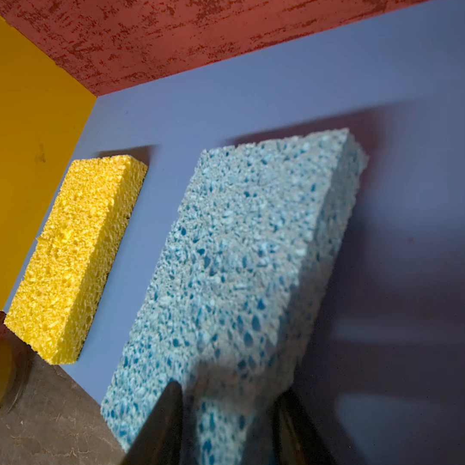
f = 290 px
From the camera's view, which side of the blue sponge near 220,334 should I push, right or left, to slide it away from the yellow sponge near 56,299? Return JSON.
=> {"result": "left"}
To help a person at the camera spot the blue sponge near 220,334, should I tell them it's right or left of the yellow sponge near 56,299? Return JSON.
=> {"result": "right"}
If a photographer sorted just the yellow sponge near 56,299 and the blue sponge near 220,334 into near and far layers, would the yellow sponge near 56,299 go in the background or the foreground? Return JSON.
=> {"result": "the background"}
